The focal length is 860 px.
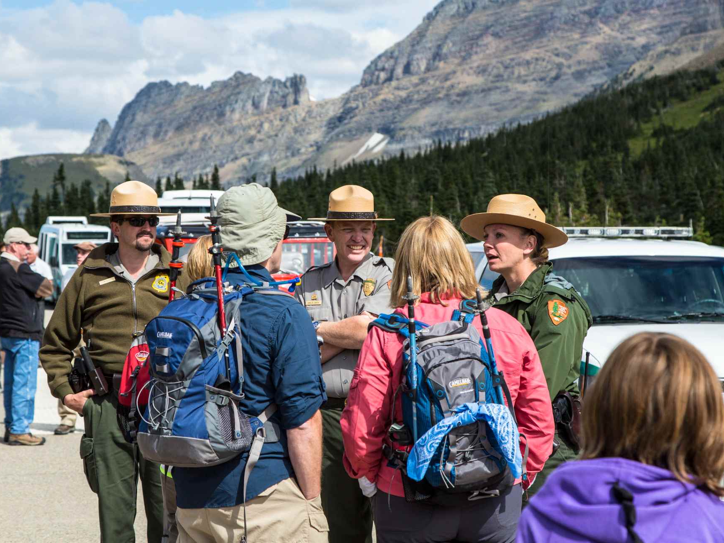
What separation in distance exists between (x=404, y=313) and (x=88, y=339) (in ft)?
7.38

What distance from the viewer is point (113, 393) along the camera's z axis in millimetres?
4531

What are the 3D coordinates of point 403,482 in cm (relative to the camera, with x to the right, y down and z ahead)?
(14, 74, 299)

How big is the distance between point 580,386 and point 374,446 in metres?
2.48

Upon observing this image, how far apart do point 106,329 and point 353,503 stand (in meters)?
1.63

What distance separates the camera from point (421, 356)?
2904 millimetres

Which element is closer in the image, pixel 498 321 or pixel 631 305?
pixel 498 321

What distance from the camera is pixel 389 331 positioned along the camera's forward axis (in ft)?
10.1

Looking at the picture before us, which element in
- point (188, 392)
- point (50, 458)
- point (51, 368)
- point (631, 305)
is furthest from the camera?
point (50, 458)

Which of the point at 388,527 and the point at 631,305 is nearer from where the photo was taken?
the point at 388,527

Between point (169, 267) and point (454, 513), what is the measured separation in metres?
2.47

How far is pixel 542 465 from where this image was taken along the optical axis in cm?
326

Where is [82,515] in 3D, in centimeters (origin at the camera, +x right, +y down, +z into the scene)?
(-214, 187, 653)

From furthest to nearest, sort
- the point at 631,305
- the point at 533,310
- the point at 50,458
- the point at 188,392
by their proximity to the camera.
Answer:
the point at 50,458 → the point at 631,305 → the point at 533,310 → the point at 188,392

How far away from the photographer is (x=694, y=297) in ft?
22.3

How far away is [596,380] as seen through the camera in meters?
2.04

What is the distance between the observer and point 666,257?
23.1 ft

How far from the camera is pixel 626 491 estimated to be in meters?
1.84

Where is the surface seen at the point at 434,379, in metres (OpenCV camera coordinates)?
(0.24, 0.36, 2.86)

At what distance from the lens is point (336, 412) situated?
4.44 m

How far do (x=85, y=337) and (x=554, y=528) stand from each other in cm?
345

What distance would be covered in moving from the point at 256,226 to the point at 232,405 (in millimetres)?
702

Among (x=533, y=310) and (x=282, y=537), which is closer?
(x=282, y=537)
